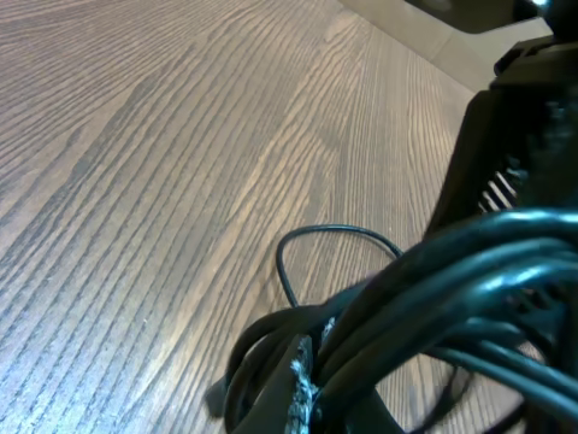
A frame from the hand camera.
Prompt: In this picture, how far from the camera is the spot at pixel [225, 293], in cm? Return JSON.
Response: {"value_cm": 25.1}

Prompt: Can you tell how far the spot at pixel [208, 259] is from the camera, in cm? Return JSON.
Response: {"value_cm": 26.2}

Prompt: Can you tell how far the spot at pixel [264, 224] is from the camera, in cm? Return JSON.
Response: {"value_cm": 30.3}

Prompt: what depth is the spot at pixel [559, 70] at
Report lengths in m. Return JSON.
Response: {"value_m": 0.108}

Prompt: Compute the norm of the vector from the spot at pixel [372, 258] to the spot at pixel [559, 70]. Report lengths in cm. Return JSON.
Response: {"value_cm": 24.0}

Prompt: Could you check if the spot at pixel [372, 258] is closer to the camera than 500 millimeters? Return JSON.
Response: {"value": true}

